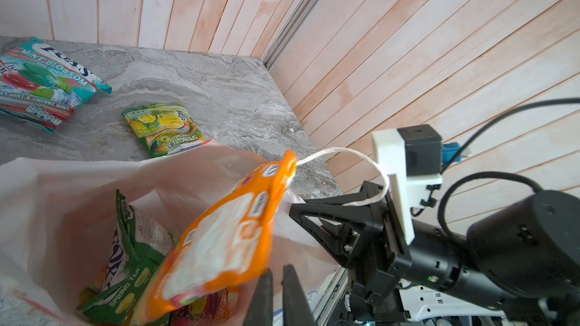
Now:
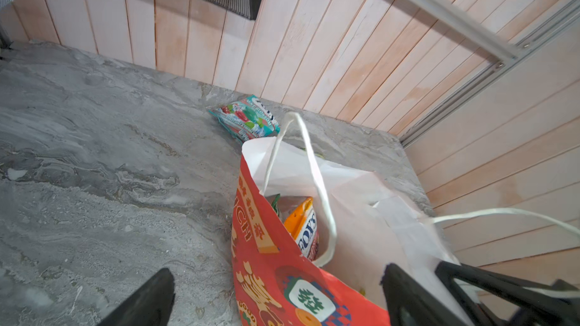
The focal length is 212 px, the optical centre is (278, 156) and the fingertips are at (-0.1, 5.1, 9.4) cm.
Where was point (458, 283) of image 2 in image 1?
[306, 215]
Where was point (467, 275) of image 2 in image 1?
[311, 210]
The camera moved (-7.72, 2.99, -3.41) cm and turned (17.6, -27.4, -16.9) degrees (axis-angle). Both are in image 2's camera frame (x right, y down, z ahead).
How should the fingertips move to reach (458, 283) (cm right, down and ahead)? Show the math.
In image 1: (306, 215)
Lens distortion: small
With the camera's turn undone = (306, 215) rotated by (-17.6, 27.4, 16.9) degrees = (401, 344)
Parallax in y = 344 - 283 = 61 px
Pixels from centre = 344 - 156 = 188 px
Depth = (focal length × move down - pixels from centre × move ahead) / parallax = (212 × 2.99 - 188 × (-3.41)) / 61 = (633.88 - (-641.08)) / 61 = 1274.96 / 61 = 20.9 cm
Right of the camera ≈ 17.9 cm
Down from the camera ≈ 11.7 cm
Offset = (right, down, depth) - fingertips = (17.9, 11.7, 20.9) - (-0.1, 5.1, 9.4) = (18.0, 6.6, 11.5) cm
Is that point where the fingertips would close? no
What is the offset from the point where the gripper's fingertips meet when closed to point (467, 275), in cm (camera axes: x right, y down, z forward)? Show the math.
In image 1: (311, 210)
Lens distortion: small
With the camera's turn undone = (311, 210) rotated by (-17.6, 27.4, 16.9) degrees = (411, 340)
Parallax in y = 340 - 275 = 65 px
Pixels from centre = 340 - 156 = 184 px
Depth = (focal length × move down - pixels from centre × move ahead) / parallax = (212 × 2.99 - 184 × (-3.41)) / 65 = (633.88 - (-627.44)) / 65 = 1261.32 / 65 = 19.4 cm
Right of the camera ≈ 17.4 cm
Down from the camera ≈ 10.2 cm
Offset = (right, down, depth) - fingertips = (17.4, 10.2, 19.4) - (-0.1, 5.1, 9.4) = (17.5, 5.1, 10.0) cm
Is that point where the fingertips would close? no
